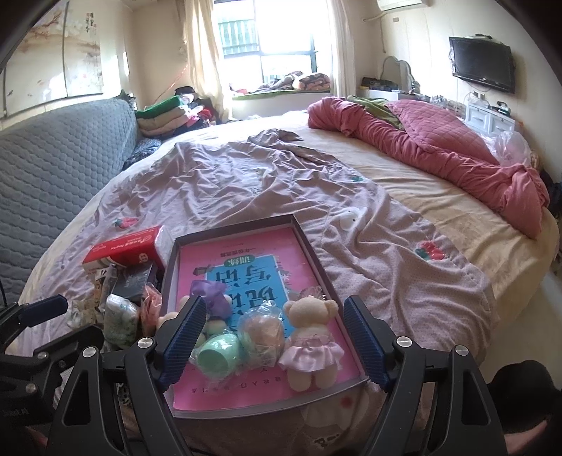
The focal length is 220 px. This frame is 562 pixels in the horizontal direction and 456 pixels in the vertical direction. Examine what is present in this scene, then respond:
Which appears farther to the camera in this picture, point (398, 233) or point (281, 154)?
point (281, 154)

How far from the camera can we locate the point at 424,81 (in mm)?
1665

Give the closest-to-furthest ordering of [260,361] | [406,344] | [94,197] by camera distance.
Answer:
[406,344] < [260,361] < [94,197]

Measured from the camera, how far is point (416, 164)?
1.984ft

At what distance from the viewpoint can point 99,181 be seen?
2.901 ft

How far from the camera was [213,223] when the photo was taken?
0.434 m

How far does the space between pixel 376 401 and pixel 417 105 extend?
3.958ft

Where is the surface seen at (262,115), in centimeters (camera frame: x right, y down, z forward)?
(-19.4, -170.9, 263.0)

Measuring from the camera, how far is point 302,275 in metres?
0.319

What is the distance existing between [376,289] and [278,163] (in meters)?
0.511

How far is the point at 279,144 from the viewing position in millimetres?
758

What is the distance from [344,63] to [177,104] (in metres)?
2.285

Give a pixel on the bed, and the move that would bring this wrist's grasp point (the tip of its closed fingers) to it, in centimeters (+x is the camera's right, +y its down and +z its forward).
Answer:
[439, 218], offset (36.3, -8.6, 25.6)

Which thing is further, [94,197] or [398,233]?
[94,197]

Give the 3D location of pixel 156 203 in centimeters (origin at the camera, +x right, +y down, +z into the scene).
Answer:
(-36.4, -11.1, 57.7)

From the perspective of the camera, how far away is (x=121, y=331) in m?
0.219

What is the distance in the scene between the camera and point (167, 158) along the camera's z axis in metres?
0.708

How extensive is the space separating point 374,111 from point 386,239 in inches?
34.07
